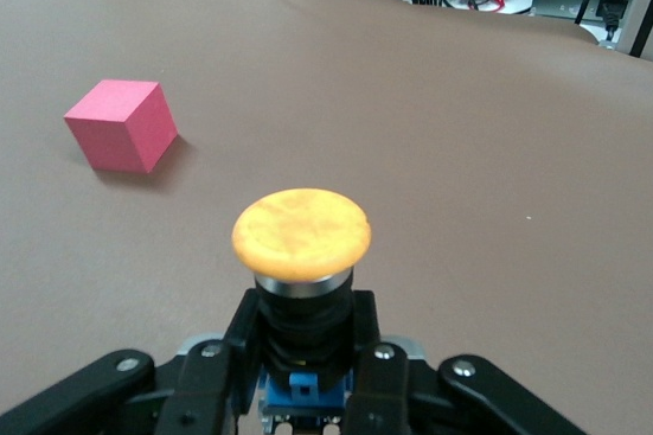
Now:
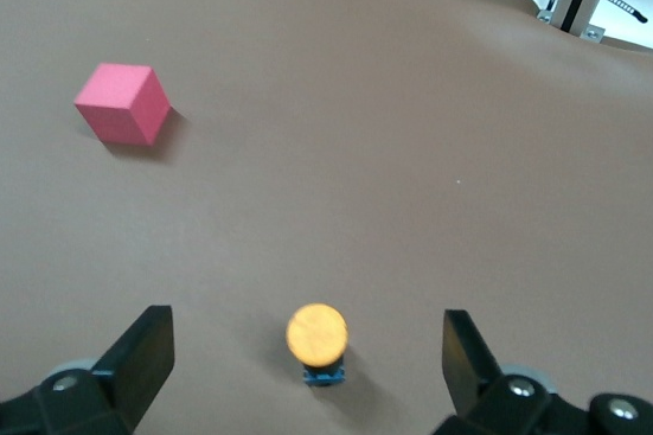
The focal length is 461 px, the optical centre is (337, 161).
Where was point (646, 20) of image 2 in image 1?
out of view
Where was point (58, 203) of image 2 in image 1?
[27, 235]
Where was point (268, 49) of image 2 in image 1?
[293, 79]
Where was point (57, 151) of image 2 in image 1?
[40, 178]
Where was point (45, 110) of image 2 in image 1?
[37, 137]
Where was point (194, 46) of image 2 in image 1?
[212, 77]
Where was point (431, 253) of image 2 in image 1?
[504, 305]
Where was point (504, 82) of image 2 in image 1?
[569, 110]
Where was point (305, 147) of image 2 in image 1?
[332, 177]
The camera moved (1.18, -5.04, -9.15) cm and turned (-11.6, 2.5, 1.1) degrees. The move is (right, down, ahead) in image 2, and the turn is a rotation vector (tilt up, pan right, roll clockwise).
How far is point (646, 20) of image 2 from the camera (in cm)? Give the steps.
Match in image 1: out of view, so can't triangulate
Depth by eye ≈ 56.8 cm
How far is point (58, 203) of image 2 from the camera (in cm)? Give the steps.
Match in image 1: (27, 235)
Lens distortion: small
Corrected for the turn = (27, 235) rotated by (11.6, -2.5, -1.1) degrees = (2, 148)
Shift in x = 2 - 58 = -56 px
Pixels from centre = 2 - 337 = -335 px
Depth = (focal length · move right - pixels from centre · move ahead) / shift = (461 · 1.18 - (-335) · (-9.15)) / (-56) = (543.98 - 3065.25) / (-56) = -2521.27 / (-56) = 45.0 cm
